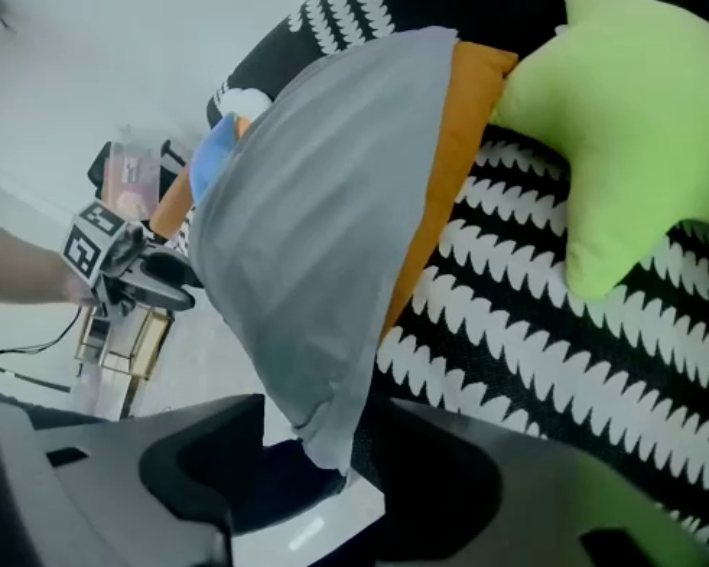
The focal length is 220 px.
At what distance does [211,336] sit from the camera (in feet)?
3.459

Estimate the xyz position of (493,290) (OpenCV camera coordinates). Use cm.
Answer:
(10.7, 0.5, 15.6)

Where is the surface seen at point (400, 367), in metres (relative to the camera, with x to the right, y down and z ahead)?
(0.039, 0.068, 0.172)

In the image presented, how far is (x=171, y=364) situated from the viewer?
1.254 metres

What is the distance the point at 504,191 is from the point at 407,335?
0.561 feet

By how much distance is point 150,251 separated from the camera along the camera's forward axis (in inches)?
8.84

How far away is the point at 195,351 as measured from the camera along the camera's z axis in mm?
1101

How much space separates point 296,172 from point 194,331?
155.6 cm

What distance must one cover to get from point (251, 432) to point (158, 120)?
2.167 meters

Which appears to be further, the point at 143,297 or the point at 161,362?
the point at 161,362

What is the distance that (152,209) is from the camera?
0.950 m

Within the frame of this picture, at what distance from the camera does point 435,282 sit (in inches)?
7.01

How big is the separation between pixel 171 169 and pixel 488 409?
1.905m

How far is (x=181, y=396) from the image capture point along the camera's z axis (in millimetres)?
1010

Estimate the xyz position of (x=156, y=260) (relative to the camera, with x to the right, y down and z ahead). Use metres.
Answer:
(-0.280, -0.037, 0.234)

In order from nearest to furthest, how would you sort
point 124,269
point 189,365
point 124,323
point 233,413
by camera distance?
point 233,413 < point 124,269 < point 189,365 < point 124,323

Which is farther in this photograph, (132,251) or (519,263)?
(132,251)

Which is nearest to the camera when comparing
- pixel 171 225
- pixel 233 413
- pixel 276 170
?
pixel 233 413

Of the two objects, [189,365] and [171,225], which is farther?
[189,365]

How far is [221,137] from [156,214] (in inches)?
22.26

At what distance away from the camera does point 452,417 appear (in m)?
0.062

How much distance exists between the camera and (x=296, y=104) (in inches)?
6.12

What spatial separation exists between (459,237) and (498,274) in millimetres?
51
